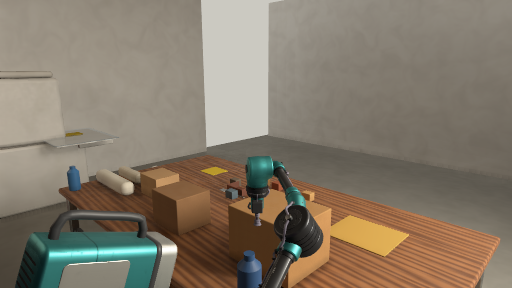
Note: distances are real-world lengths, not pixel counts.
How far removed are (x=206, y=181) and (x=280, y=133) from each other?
19.620ft

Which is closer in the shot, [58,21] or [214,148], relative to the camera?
[58,21]

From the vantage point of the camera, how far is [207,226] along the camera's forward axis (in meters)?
1.901

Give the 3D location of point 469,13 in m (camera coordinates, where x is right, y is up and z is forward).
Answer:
(3.365, 2.057, 5.326)

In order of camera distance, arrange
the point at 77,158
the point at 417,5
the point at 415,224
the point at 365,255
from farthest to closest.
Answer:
the point at 417,5, the point at 77,158, the point at 415,224, the point at 365,255

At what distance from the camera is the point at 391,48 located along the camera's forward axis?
625.9cm

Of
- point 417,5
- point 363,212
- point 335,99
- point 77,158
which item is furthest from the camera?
point 335,99

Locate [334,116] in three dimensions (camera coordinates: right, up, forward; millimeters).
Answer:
(1706, 598, 7344)

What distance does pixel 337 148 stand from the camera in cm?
740.3

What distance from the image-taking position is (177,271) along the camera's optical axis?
1.482 m

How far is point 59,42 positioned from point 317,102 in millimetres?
5045

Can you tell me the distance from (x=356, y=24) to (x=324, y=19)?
2.519 feet

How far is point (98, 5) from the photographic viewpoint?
17.246ft

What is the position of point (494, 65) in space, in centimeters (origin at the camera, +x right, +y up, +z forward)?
(367.4, 120.9, 520.6)

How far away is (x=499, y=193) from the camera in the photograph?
4733 mm

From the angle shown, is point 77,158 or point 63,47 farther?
point 63,47

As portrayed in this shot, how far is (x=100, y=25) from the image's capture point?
5.321 m

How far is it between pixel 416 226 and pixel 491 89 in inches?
180.23

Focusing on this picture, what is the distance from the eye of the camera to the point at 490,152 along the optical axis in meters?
5.424

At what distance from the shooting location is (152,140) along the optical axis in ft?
20.563

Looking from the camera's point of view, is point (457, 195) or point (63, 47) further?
point (63, 47)

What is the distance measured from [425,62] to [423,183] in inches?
86.18

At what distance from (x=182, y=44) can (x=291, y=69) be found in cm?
272.0
